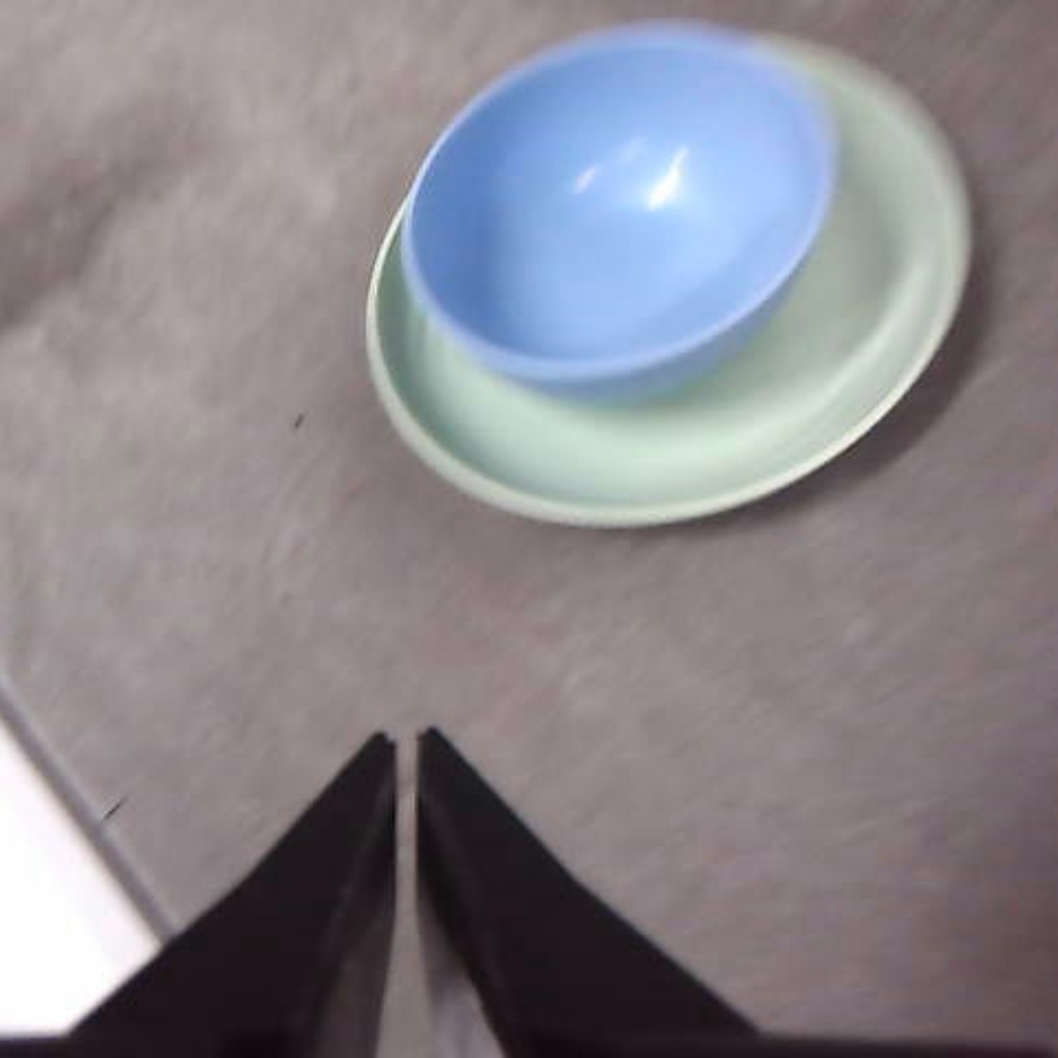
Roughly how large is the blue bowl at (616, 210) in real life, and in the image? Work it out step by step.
Real span ≈ 13.8 cm
Opposite edges: (491, 366), (753, 43)
Span in the image = √((753 − 491)² + (366 − 43)²) = 416 px
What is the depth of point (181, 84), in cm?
50.5
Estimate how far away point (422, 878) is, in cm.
10.9
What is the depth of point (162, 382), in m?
0.43
